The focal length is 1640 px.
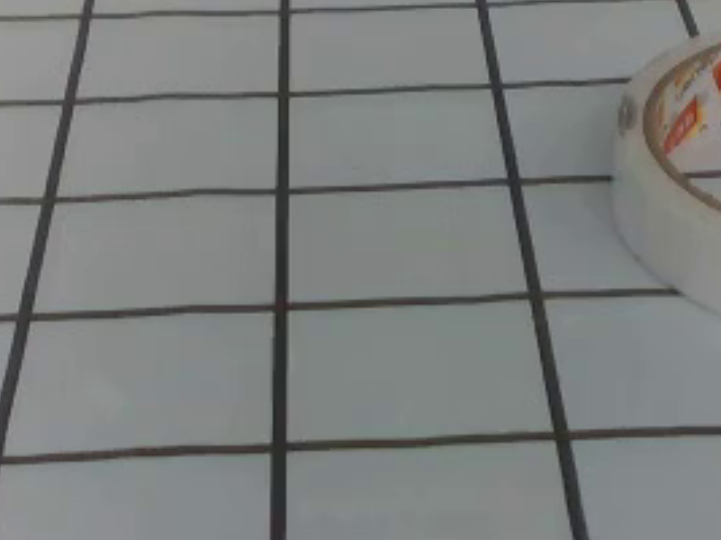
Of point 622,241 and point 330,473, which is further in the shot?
point 622,241

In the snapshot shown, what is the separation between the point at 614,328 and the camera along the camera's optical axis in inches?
12.44

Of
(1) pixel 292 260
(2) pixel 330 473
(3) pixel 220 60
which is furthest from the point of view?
(3) pixel 220 60

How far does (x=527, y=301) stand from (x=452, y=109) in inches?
3.08

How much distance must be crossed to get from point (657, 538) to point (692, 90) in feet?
0.431

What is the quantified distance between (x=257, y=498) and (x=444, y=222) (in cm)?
9.2

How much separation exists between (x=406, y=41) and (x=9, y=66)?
0.320 ft

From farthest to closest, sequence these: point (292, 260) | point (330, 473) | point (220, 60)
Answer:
point (220, 60), point (292, 260), point (330, 473)

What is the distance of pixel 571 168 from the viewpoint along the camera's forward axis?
364 millimetres

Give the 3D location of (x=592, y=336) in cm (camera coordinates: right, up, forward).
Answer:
(4.5, -1.3, 31.5)

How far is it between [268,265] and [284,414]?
0.048m

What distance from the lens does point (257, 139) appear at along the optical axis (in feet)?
1.242

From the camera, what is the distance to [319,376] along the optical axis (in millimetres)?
306

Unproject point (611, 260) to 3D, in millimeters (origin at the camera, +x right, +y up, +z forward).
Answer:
(51, 2, 335)

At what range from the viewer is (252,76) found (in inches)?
15.85

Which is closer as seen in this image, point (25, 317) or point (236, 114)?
point (25, 317)

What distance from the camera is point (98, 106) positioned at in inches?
15.43

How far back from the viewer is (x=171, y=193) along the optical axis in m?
0.360

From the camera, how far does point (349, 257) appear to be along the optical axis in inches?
13.31

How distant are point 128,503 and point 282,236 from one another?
84 mm

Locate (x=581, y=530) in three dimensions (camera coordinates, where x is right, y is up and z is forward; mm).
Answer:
(37, -43, 271)

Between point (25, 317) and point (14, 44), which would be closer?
point (25, 317)

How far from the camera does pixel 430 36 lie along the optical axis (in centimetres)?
41.8
